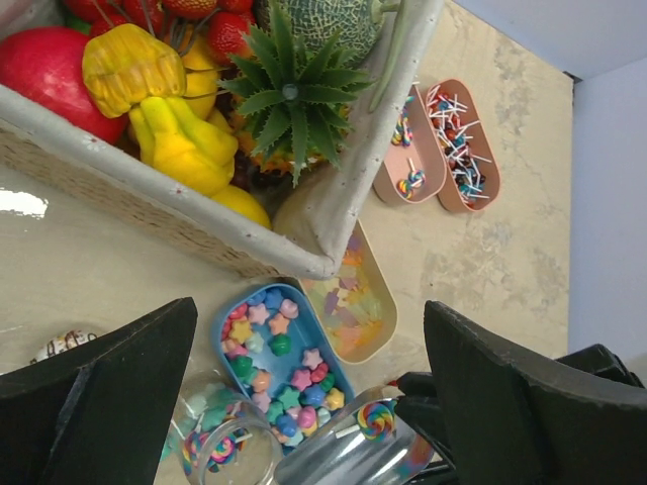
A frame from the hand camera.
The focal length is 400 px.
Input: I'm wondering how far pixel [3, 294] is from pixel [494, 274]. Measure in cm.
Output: 62.7 cm
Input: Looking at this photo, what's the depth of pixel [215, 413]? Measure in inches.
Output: 13.2 in
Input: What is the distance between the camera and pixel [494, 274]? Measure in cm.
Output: 64.3 cm
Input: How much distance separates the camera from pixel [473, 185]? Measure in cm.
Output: 59.2 cm
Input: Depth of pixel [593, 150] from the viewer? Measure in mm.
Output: 801 mm
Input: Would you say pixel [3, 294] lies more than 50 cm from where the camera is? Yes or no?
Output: No
